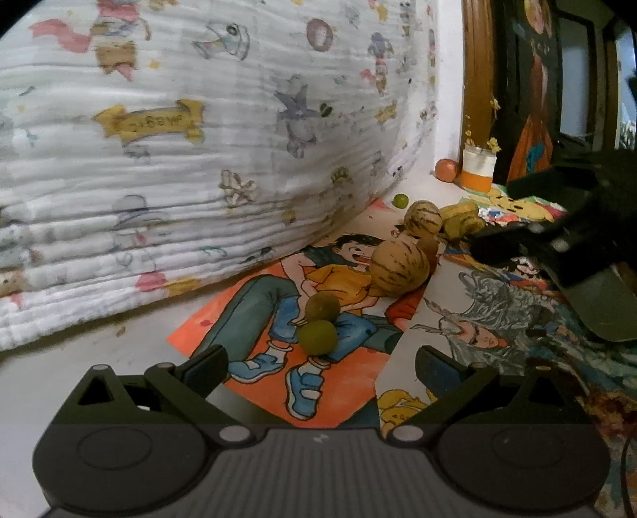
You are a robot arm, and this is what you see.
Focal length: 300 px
From this photo, how wide is the small green fruit near x=317, y=337?
A) 5.3 cm B) 1.4 cm C) 2.7 cm

C

In terms of distance to the camera, which is greater: the small green fruit near x=317, y=337 or the striped melon near x=399, y=268?
A) the striped melon B) the small green fruit

A

Estimate how far from the lens the white quilted cloth near x=180, y=144 is.
A) 15.8 cm B) 8.3 cm

A

